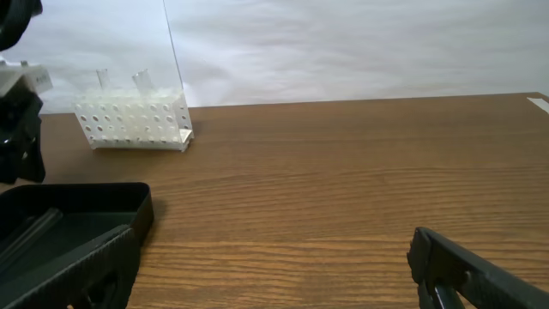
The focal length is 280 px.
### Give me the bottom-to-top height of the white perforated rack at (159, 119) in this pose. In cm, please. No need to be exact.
9 centimeters.

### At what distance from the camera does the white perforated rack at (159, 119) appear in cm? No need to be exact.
45 centimeters.

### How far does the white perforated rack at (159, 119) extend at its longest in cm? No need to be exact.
18 centimeters.

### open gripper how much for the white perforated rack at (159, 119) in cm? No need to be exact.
10 centimeters.

